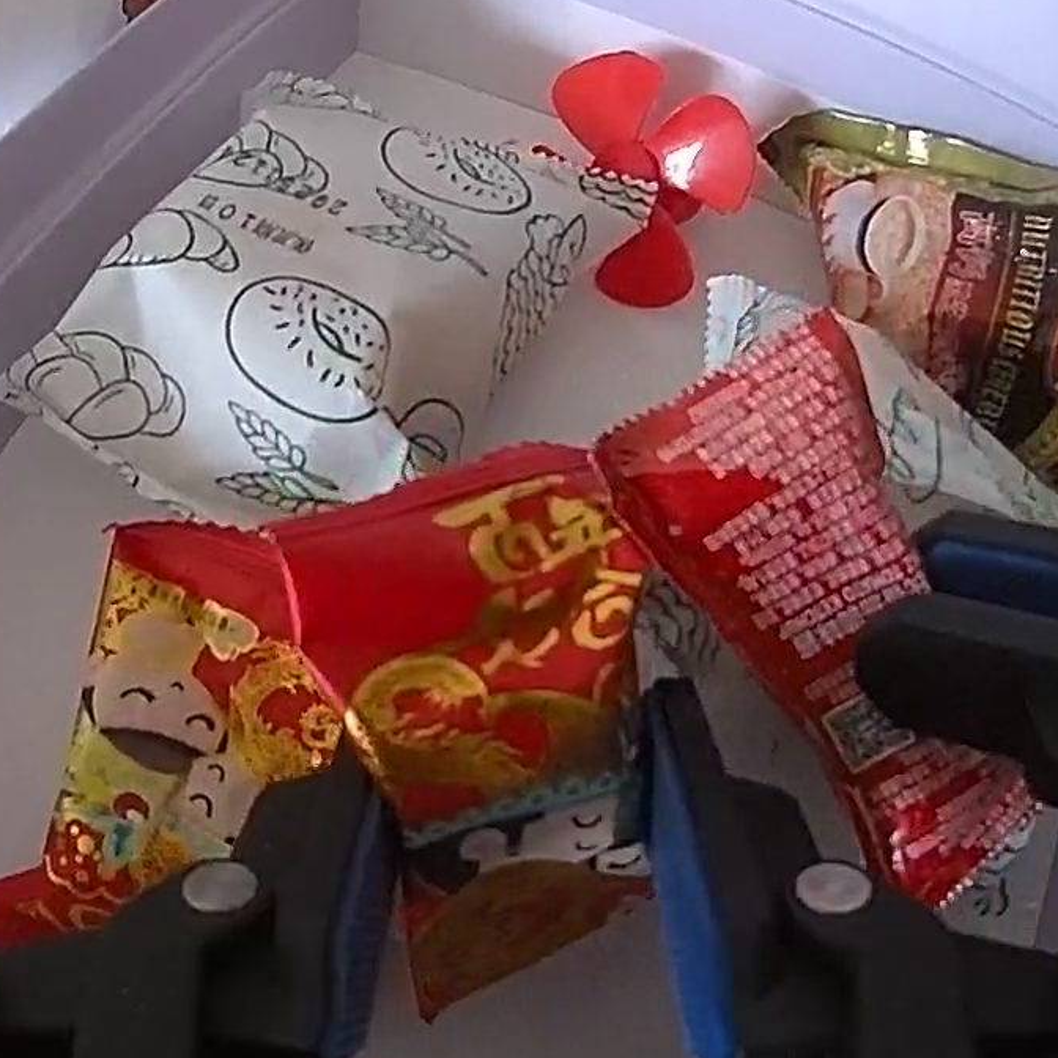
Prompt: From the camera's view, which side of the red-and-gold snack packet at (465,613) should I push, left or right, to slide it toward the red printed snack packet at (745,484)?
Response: left

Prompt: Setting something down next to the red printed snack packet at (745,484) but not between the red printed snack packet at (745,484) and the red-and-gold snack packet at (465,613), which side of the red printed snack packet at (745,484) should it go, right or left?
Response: right

